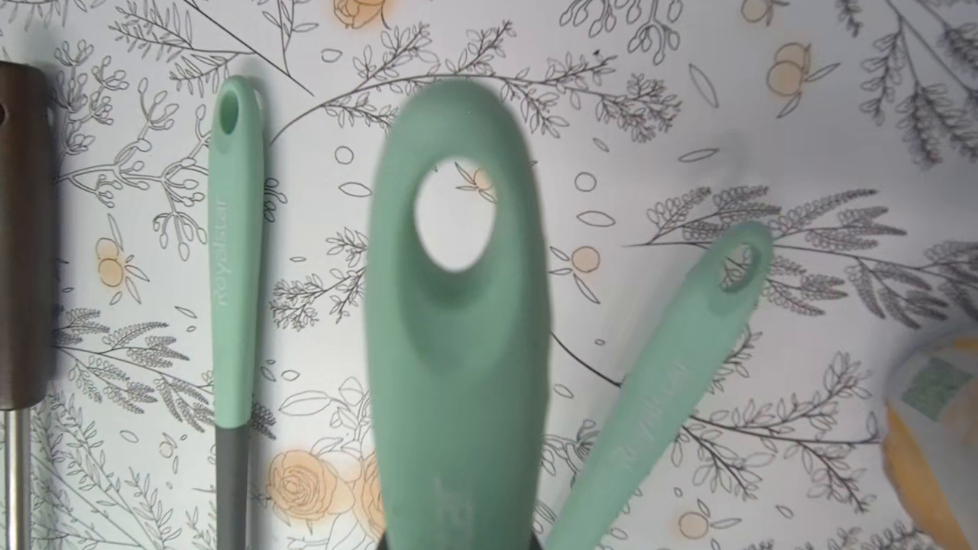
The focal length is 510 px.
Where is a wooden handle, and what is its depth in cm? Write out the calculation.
Position in the image: (17, 155)
Endpoints: (12, 64), (19, 409)
Apparent size = sqrt((19 - 12)**2 + (409 - 64)**2) = 345 px
Real size ~ 11.7 cm
Depth = focal length * real size / apparent size = 510 * 11.7 / 345 = 17.3 cm
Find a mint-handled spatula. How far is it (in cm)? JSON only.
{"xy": [710, 311], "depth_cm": 15.1}
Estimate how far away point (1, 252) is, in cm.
18.2
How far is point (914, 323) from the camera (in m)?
0.149
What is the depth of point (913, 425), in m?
0.131
